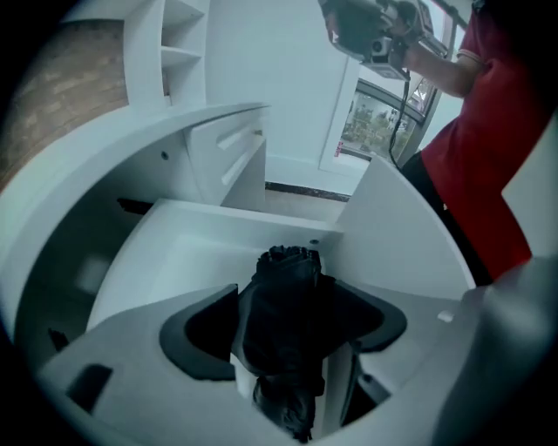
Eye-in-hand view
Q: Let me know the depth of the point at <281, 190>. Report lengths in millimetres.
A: 1174 mm
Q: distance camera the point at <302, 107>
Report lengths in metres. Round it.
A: 0.70 m
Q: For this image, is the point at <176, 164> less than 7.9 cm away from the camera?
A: no
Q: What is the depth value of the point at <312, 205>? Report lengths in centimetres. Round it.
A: 115 cm
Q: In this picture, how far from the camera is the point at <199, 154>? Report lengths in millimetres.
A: 173 mm
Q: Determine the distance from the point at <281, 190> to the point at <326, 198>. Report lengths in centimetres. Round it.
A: 43 cm
